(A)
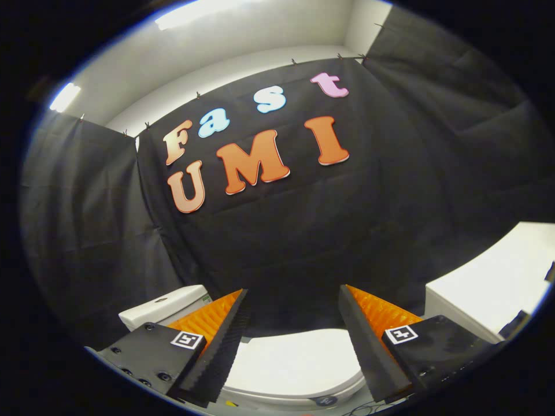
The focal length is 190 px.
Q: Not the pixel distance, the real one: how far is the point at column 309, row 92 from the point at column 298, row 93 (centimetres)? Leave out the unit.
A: 7.5
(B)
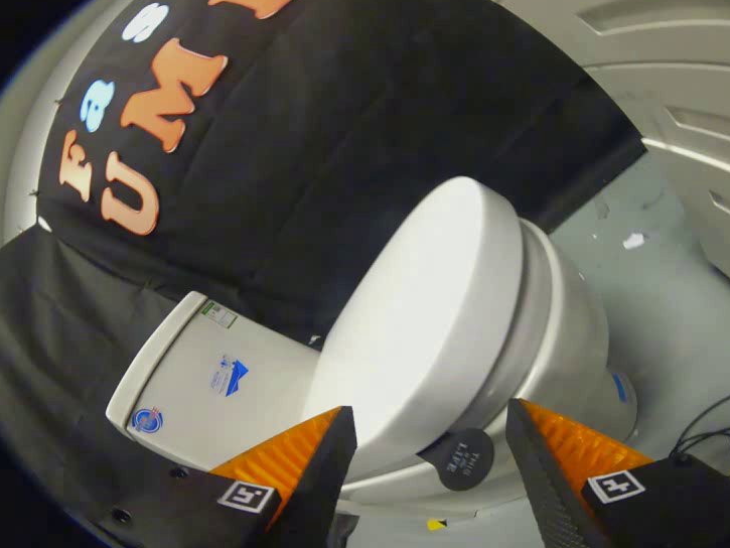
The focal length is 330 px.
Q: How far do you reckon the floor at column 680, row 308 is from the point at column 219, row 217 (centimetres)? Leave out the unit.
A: 146.8
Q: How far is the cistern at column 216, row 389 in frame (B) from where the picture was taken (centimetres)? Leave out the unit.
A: 51.2
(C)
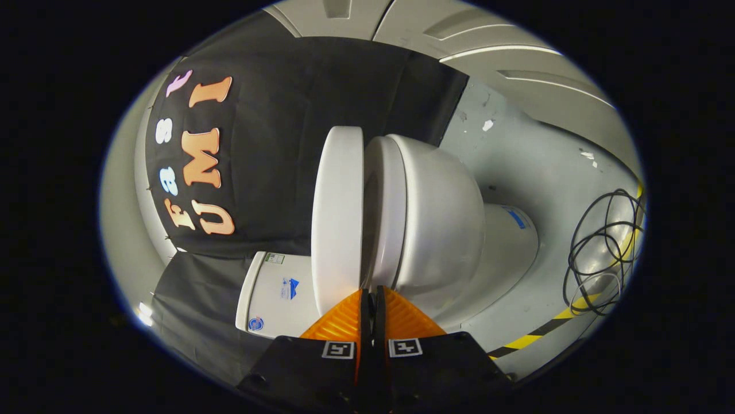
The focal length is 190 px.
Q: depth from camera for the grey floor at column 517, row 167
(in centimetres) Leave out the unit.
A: 46.5
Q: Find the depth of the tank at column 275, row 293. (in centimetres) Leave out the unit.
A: 47.2
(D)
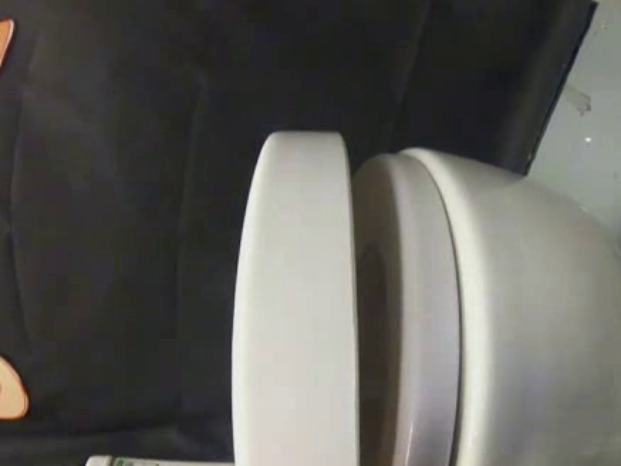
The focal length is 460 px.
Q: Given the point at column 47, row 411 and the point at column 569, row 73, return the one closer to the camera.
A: point at column 569, row 73
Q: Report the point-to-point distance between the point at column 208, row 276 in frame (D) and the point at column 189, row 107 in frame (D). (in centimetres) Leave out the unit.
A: 46.7
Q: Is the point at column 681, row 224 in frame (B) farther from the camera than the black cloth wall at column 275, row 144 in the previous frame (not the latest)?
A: No.
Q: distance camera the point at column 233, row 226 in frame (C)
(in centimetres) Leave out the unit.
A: 113.9
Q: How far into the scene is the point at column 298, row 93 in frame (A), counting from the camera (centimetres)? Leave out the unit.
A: 107.6
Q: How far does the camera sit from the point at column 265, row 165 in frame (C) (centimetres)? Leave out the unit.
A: 92.6
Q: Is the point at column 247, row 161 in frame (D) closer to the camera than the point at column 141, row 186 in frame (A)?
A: Yes.
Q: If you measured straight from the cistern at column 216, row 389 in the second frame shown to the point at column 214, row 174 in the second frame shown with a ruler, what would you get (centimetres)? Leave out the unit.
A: 88.5
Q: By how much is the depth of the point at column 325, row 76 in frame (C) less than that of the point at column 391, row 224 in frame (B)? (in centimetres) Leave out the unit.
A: 45.7
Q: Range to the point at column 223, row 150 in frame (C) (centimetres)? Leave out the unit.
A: 78.0
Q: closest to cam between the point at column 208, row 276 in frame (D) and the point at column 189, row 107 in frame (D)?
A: point at column 189, row 107 in frame (D)
